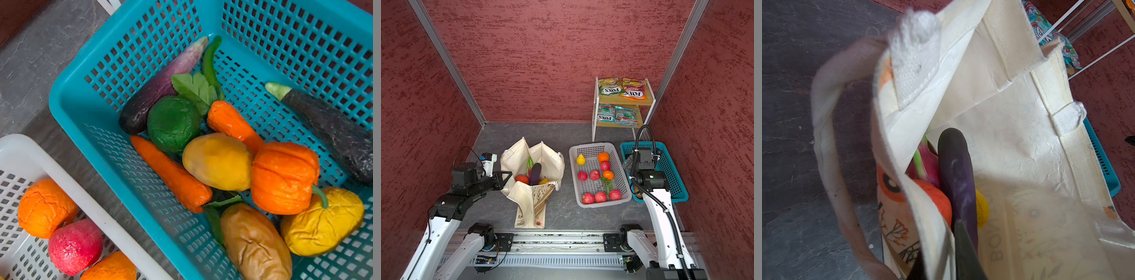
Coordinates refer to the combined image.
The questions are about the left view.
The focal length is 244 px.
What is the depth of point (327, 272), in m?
0.231
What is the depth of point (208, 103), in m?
0.307
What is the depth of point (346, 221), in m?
0.226
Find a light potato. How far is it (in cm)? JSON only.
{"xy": [256, 249], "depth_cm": 22.8}
